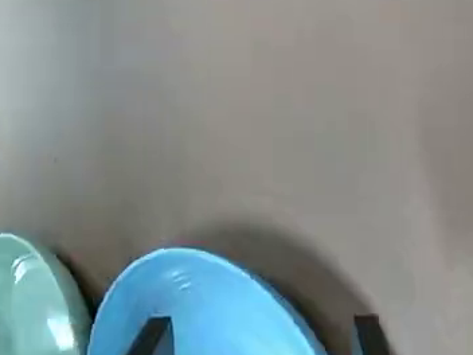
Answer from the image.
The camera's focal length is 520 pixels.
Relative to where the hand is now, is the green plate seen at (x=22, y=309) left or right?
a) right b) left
b) left
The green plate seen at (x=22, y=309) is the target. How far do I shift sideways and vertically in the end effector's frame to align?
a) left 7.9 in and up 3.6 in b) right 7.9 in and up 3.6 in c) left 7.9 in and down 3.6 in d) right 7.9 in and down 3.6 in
c) left 7.9 in and down 3.6 in
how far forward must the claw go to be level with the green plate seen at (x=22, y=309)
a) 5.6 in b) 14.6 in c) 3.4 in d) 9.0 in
d) 9.0 in
